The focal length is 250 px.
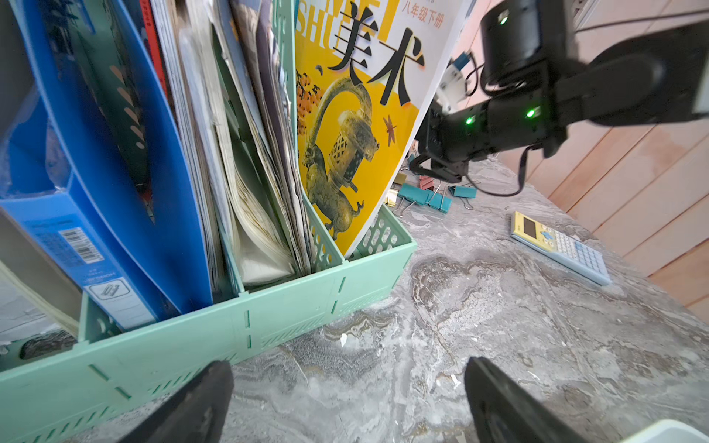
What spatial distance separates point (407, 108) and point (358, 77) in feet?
0.210

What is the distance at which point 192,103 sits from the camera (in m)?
0.129

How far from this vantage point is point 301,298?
7.71 inches

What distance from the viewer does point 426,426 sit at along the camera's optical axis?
0.707 feet

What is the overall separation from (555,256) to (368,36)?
0.449 meters

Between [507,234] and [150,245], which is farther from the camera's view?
[507,234]

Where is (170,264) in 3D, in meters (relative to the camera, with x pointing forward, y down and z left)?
(0.169, 0.024, 0.121)

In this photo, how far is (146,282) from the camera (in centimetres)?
15.0

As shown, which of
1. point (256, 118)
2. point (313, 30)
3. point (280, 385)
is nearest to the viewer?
point (256, 118)

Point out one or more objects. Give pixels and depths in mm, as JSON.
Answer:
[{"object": "flat yellow-and-blue calculator", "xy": [561, 247], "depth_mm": 436}]

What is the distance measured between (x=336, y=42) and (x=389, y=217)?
0.171m

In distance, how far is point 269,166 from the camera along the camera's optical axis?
15.5 centimetres

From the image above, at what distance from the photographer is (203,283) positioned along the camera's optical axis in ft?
0.525

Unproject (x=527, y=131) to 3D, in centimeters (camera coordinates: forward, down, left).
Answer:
(23.7, -8.5, -17.1)

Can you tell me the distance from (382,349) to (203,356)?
0.524 feet

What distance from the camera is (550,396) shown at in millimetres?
261

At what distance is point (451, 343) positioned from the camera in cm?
27.6
